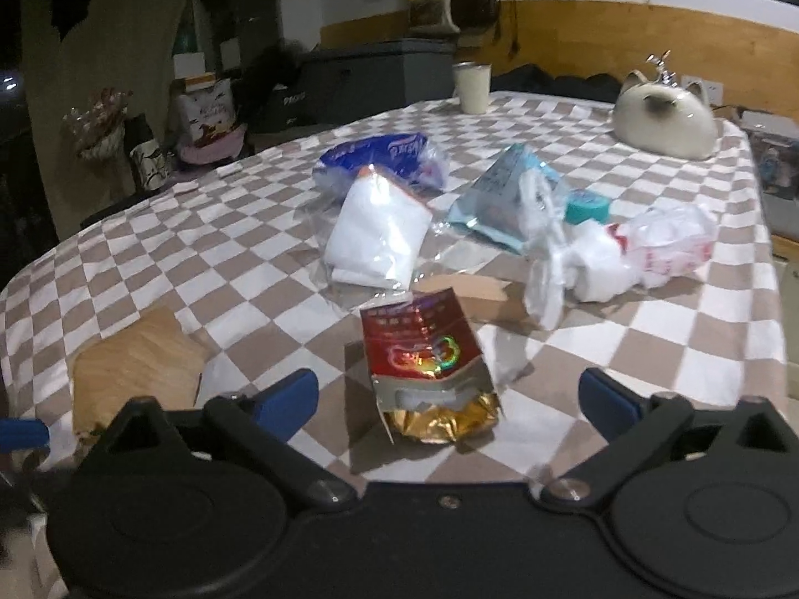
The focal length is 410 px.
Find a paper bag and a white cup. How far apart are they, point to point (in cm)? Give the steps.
Paper bag: at (138, 362), depth ≈ 14.0 cm
White cup: at (472, 87), depth ≈ 75.0 cm
Difference across the image ≈ 43.5 cm
Depth difference = 75.0 − 14.0 = 61.0 cm
Straight-line distance = √(difference across the image² + depth difference²) = √(43.5² + 61.0²) = 74.9 cm
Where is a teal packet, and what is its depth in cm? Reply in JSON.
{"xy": [503, 196], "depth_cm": 32.3}
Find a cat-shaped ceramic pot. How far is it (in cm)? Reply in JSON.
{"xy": [661, 123], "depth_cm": 51.1}
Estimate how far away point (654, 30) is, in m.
1.186
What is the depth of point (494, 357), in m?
0.216
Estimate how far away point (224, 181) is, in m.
0.516
